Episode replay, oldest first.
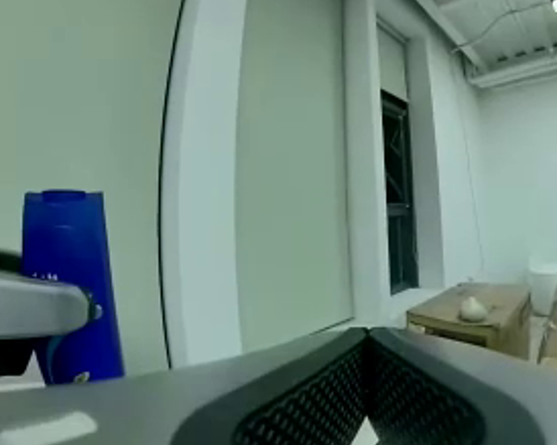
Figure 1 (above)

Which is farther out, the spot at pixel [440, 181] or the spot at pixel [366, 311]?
The spot at pixel [440, 181]
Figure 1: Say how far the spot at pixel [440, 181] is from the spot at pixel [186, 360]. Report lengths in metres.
1.9m
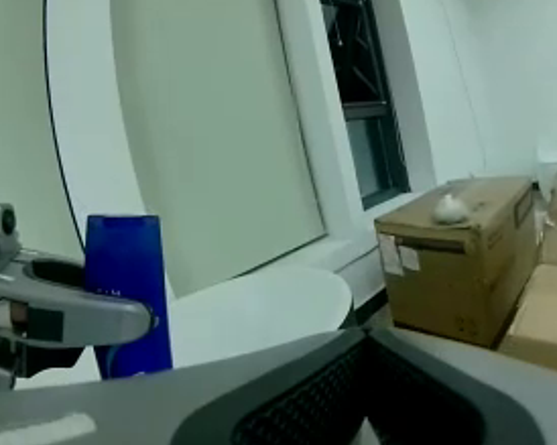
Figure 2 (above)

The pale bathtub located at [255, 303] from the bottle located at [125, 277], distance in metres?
0.8m
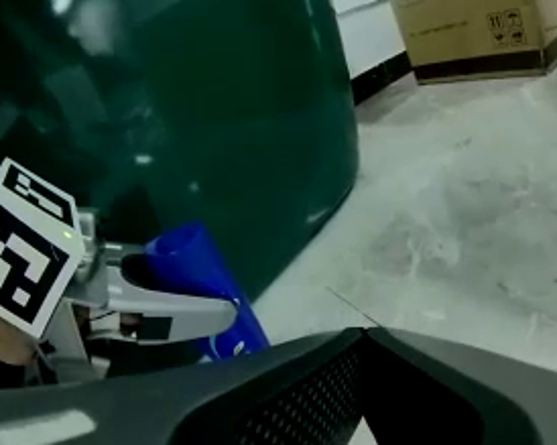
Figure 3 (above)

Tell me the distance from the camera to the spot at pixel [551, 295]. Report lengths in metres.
0.2m
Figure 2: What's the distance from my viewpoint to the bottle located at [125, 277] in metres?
0.2m
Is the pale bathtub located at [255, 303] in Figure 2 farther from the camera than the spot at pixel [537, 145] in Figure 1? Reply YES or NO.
NO
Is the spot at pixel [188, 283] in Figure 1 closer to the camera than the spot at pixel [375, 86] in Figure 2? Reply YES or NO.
YES
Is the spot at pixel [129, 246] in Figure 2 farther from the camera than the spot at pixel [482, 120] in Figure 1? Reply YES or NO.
NO
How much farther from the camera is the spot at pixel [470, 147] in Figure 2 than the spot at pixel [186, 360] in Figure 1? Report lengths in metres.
1.0m
